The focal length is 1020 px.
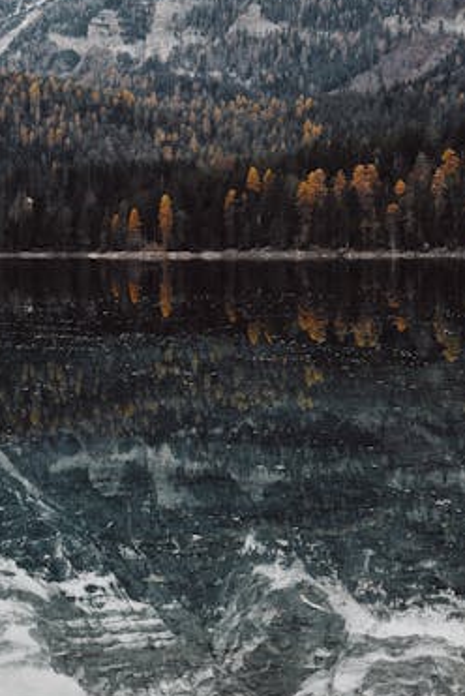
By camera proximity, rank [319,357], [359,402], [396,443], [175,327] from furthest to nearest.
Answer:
1. [175,327]
2. [319,357]
3. [359,402]
4. [396,443]

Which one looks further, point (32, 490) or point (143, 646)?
point (32, 490)

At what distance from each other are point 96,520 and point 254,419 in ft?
41.8

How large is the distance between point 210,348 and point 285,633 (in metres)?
39.8

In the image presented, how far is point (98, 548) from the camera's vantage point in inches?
907

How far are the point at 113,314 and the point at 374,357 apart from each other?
3227 centimetres

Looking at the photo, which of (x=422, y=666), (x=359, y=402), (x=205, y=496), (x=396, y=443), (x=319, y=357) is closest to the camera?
(x=422, y=666)

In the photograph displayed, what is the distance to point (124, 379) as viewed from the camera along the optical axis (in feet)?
151

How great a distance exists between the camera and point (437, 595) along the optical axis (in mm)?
19628

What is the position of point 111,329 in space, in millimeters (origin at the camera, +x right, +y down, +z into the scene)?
(-8069, -1283, 68296)

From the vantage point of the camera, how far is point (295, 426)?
117ft

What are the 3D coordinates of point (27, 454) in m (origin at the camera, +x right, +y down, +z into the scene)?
(-6.40, 3.29, 32.41)

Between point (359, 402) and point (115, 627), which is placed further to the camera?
point (359, 402)

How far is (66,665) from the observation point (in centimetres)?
1684

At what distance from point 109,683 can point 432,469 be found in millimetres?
15322

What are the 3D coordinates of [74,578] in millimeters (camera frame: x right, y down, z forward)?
(-3193, 4609, 21256)

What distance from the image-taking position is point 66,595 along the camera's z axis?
20.3 meters

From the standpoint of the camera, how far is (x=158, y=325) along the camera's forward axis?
230ft

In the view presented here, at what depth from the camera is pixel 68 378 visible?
4676 cm

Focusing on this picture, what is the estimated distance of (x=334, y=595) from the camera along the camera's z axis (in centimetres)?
1982

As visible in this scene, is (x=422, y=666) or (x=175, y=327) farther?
(x=175, y=327)

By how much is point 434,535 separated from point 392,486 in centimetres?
434

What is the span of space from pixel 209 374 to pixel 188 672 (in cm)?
3137
